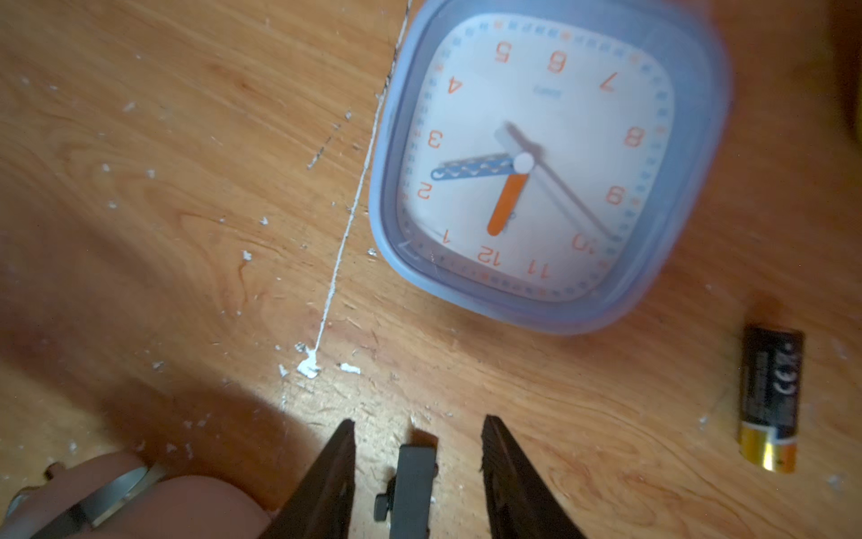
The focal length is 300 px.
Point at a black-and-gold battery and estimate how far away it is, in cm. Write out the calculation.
Pixel: (768, 396)
Opposite edges: (764, 469), (774, 327)
Apparent size = √((774 - 764)² + (469 - 327)²) = 142 px
Physical size ≈ 5.1 cm
Distance = focal length × physical size / apparent size = 300 × 5.1 / 142 = 10.8 cm
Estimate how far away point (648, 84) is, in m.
0.09
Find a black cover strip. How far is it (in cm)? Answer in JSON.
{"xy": [414, 486], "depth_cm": 13.7}
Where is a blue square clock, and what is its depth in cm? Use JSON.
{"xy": [546, 158], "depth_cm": 9.7}
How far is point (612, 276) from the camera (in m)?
0.10
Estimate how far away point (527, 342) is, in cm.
13.4
